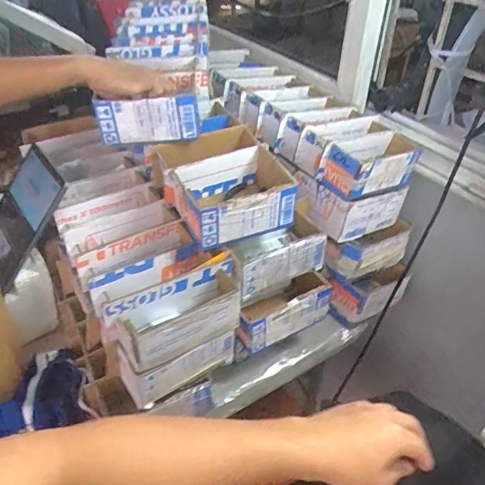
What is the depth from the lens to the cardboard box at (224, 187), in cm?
70.6
